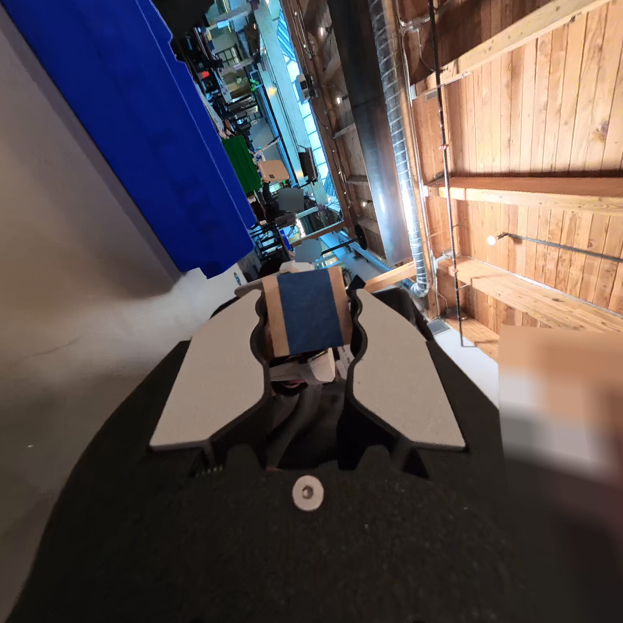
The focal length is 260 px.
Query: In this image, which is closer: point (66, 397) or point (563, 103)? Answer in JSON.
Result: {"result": "point (66, 397)"}
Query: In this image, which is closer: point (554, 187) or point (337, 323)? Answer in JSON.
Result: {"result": "point (337, 323)"}
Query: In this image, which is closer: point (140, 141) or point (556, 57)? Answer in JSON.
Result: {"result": "point (140, 141)"}
